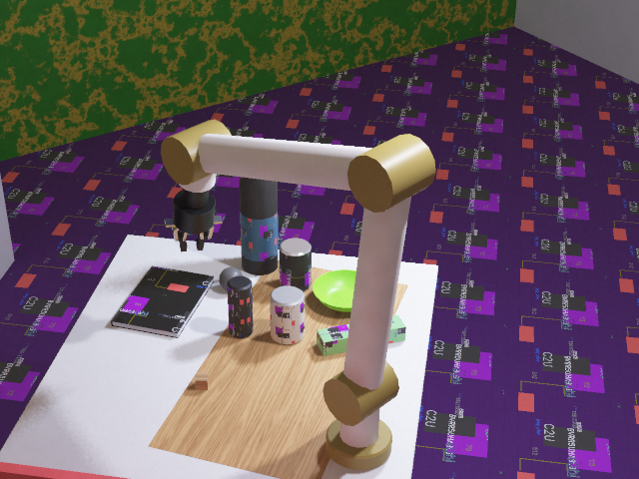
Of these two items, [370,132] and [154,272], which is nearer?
[154,272]

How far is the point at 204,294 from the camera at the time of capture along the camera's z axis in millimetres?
2529

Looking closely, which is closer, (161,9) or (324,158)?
(324,158)

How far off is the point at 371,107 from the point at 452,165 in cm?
68.1

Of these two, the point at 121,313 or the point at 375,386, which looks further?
the point at 121,313

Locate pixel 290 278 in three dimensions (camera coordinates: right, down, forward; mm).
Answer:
(-68, 91, 2519)

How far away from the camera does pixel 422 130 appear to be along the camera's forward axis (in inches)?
204.87

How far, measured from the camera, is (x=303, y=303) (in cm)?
234.3

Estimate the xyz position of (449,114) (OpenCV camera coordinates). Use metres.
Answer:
(0.636, -0.611, 5.354)

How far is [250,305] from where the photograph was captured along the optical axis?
236.0 centimetres

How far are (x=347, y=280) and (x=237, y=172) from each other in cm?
66.3

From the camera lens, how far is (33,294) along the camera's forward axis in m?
4.026

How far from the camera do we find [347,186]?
1785 mm

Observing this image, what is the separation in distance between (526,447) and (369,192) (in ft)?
6.167

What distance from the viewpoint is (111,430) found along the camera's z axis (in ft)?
7.031

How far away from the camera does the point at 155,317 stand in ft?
7.984

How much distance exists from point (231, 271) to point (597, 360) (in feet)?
5.619

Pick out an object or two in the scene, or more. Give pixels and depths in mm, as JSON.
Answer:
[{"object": "can", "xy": [296, 263], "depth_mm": 2495}]
